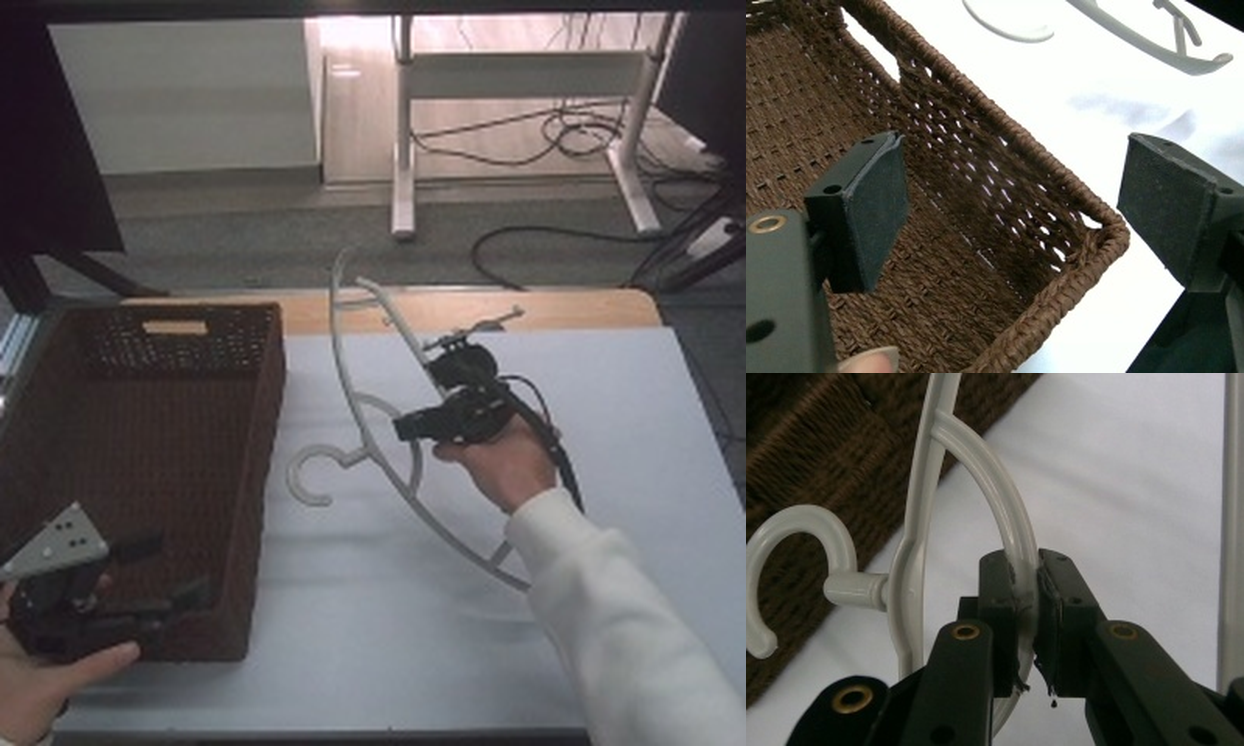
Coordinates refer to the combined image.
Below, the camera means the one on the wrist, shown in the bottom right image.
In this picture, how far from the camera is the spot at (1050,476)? It's about 253 millimeters away.
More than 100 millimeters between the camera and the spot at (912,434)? Yes
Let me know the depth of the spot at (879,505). The camera is 239 millimeters from the spot at (879,505).
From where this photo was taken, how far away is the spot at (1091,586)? The depth is 216 millimeters.
